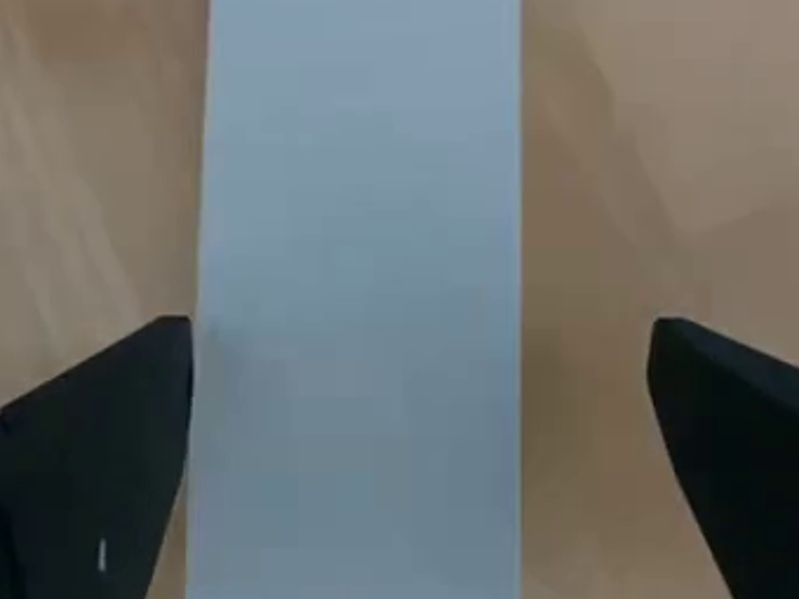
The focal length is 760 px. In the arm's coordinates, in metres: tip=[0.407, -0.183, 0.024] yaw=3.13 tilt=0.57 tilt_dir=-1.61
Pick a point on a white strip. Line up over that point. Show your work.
White strip: pixel (353, 438)
Going straight down, the gripper lands at: (403, 356)
Offset right in the image ≈ -0.009 m
Offset up in the image ≈ -0.014 m
Image right, in the arm's axes = (cos(yaw), sin(yaw)) = (cos(3.13), sin(3.13)) = (-1.000, 0.012)
Image up, in the arm's axes = (-sin(yaw), cos(yaw)) = (-0.012, -1.000)
Move = offset right × image right + offset up × image up = -0.009 × (-1.000, 0.012) + (-0.014) × (-0.012, -1.000) = (0.009, 0.014) m
Goal = tip + move = (0.407, -0.183) + (0.009, 0.014) = (0.416, -0.169) m
Distance to move = √(0.009² + 0.014²) = 0.017 m
Already lined up (within 0.02 m)? 0.017 < 0.02, so yes
